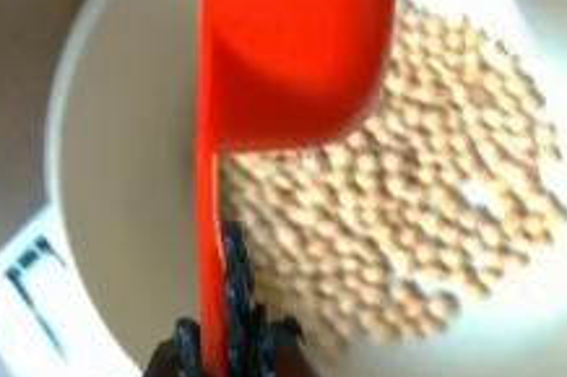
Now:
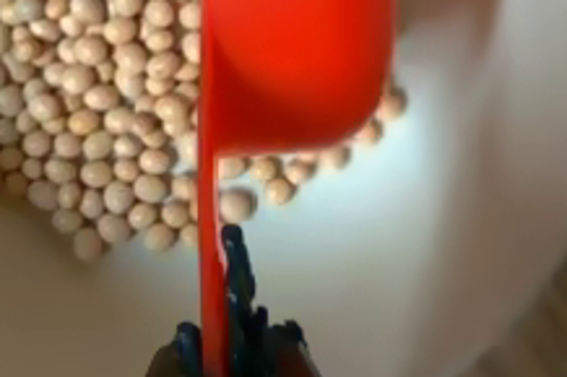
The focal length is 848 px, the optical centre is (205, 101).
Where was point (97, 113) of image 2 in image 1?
[328, 239]
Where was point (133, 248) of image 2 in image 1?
[366, 343]
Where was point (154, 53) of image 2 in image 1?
[366, 191]
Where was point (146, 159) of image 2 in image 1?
[368, 273]
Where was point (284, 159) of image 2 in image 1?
[476, 267]
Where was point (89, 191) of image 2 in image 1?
[327, 299]
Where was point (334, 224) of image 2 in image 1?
[521, 314]
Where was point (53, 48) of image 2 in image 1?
[292, 194]
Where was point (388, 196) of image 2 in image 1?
[562, 287]
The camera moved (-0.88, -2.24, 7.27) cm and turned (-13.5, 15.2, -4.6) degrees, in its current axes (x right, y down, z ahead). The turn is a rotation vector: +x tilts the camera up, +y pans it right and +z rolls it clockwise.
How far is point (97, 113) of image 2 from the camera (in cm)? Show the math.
Match in image 1: (328, 239)
Lens distortion: small
With the camera's turn undone = (328, 239) rotated by (13.5, -15.2, 4.6) degrees = (97, 37)
Shift in y = 37 − 113 = -76 px
Pixels from centre = 37 − 101 = -64 px
Depth = (focal length × move down − pixels from centre × move ahead) ÷ shift = (848 × (-2.24) − (-64) × 7.27) ÷ (-76) = (-1899.52 − (-465.28)) ÷ (-76) = -1434.24 ÷ (-76) = 18.9 cm
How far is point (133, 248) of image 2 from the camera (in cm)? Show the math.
Match in image 1: (366, 343)
Lens distortion: small
With the camera's turn undone = (366, 343) rotated by (13.5, -15.2, 4.6) degrees = (125, 137)
Shift in y = 137 − 248 = -111 px
Pixels from centre = 137 − 101 = 36 px
Depth = (focal length × move down − pixels from centre × move ahead) ÷ shift = (848 × (-2.24) − 36 × 7.27) ÷ (-111) = (-1899.52 − 261.72) ÷ (-111) = -2161.24 ÷ (-111) = 19.5 cm
